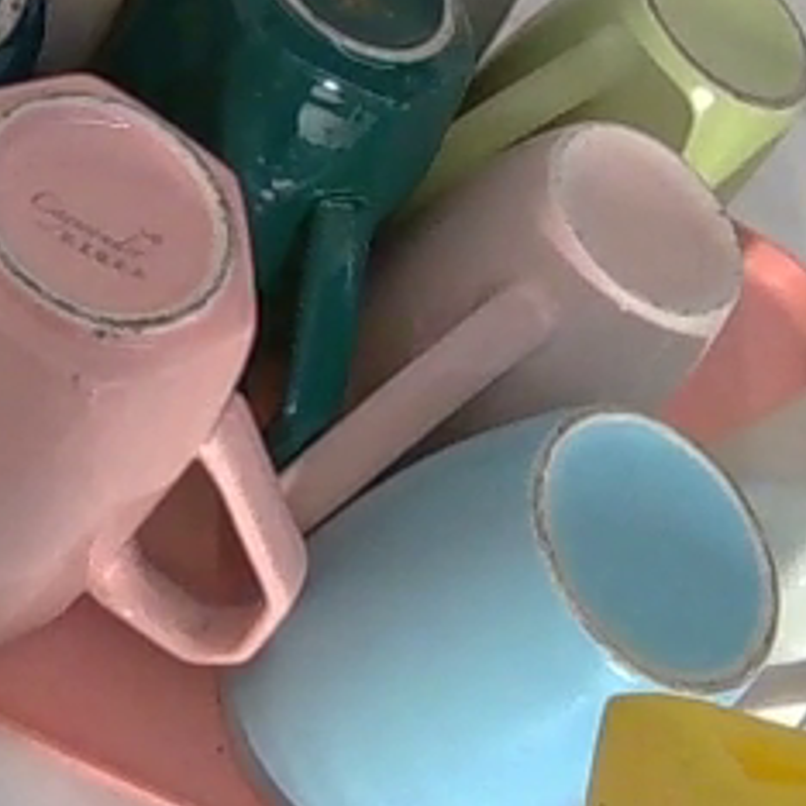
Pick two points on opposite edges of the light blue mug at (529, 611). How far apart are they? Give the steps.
Actual span: about 11.7 cm
Endpoints: (276, 797), (721, 471)
Span in pixels = sqrt((721 - 276)^2 + (797 - 471)^2) = 552 px
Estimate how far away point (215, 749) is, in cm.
30.5
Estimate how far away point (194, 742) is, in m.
0.303
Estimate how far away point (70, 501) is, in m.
0.229
